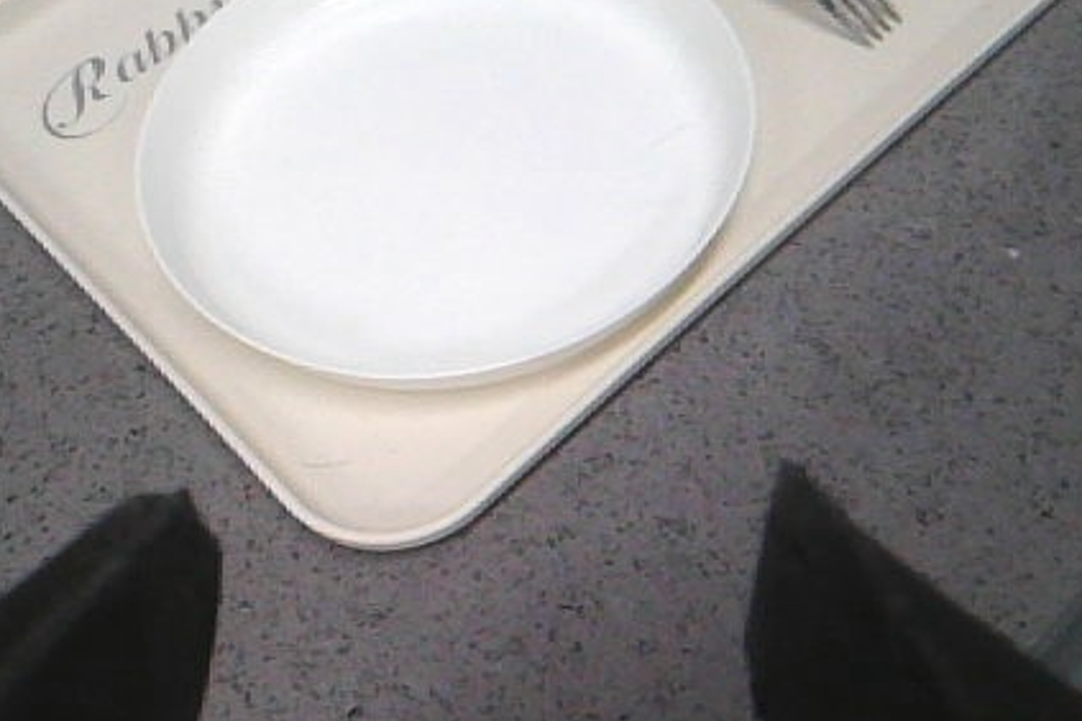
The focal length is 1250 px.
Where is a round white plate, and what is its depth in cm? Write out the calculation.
Pixel: (461, 136)
Edges: (139, 152), (750, 152)
Size in pixels = 750 − 139 = 611 px
True size ≈ 18.1 cm
Depth = focal length × true size / size in pixels = 1250 × 18.1 / 611 = 37.0 cm
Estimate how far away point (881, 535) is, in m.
0.300
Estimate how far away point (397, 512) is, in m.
0.318
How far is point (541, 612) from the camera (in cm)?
30.1
